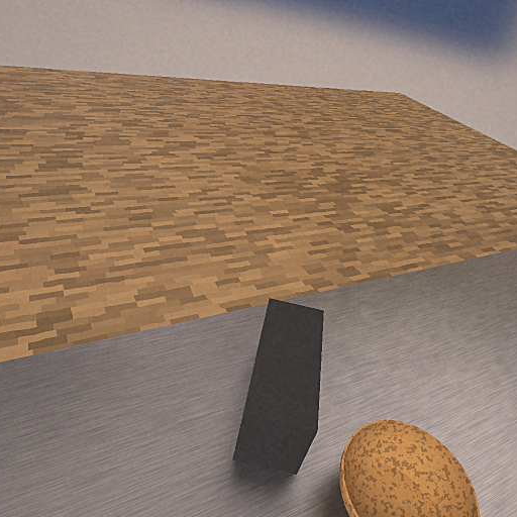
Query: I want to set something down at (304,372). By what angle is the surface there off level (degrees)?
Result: 0°
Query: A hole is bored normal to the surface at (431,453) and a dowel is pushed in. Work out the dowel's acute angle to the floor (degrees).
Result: 20°
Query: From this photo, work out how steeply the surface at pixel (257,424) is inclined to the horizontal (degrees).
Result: 90°
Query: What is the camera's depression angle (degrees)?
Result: 36°
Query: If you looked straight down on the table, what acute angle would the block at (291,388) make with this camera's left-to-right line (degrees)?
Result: 80°
